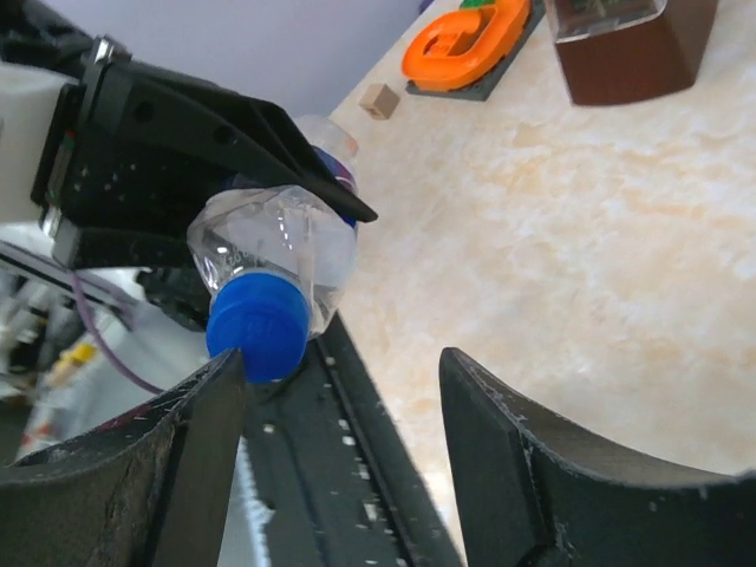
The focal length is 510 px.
The blue cap seen at (258, 324) width?
~1.1 inches

How wide is the labelled bottle seen at (271, 241) where the fingers would close on it?
~2.5 inches

The blue cap seen at (258, 324) and the labelled bottle seen at (271, 241): which is further from the camera?
the labelled bottle

Taking depth into account, what's the distance between the blue cap seen at (258, 324) and the labelled bottle seen at (271, 241)?
~1.7 inches

